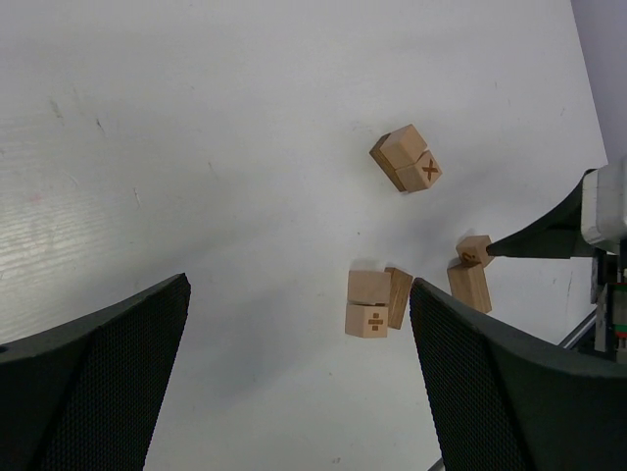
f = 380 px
When the small cube at x=471, y=249 is pulled away from the block at x=366, y=321, which side of the small cube at x=471, y=249 goes last, left or right?
left
Pushing the small cube at x=471, y=249 away from the block at x=366, y=321: right or left, camera view?
right
With y pointing up, when moving the mouse from the small cube at x=471, y=249 to the block at x=366, y=321, is the vertical offset positive or negative?
negative
